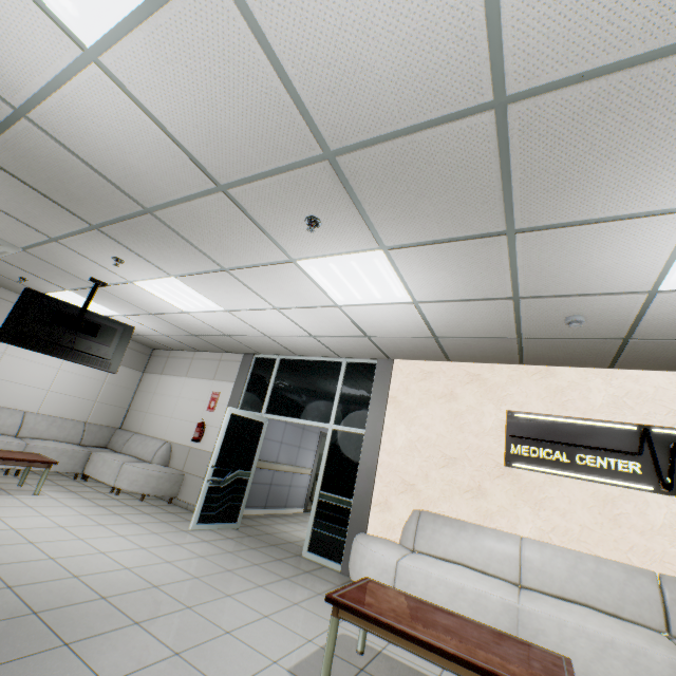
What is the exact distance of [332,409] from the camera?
20.1 ft

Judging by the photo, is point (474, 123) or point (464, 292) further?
point (464, 292)

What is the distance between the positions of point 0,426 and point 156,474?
10.2ft

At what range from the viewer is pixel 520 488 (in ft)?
14.2

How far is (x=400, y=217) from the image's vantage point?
2574 millimetres

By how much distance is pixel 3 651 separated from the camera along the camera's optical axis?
206 cm

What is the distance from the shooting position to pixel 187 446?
737 cm

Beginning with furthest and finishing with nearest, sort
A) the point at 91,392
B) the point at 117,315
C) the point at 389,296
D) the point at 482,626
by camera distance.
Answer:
the point at 91,392, the point at 117,315, the point at 389,296, the point at 482,626

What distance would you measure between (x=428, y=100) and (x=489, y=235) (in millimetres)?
1164

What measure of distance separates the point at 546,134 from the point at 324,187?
4.50 ft

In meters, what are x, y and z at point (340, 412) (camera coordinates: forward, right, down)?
(6.01, 0.05, 1.32)

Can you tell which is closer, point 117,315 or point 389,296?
point 389,296

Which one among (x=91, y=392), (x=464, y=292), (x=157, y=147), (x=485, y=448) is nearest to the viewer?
(x=157, y=147)

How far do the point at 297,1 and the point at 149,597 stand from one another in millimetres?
4406

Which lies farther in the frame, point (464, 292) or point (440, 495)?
point (440, 495)

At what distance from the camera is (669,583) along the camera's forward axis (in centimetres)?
331

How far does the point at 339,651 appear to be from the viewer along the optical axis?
2873mm

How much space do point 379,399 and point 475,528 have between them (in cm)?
221

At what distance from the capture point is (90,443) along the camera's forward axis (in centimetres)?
785

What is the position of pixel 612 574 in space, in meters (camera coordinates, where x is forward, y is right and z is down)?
(3.50, 2.84, 2.44)

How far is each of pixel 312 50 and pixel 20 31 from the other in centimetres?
165

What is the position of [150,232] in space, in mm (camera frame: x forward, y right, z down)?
(3559, -1974, -1107)

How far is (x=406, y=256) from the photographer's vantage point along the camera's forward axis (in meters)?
3.02
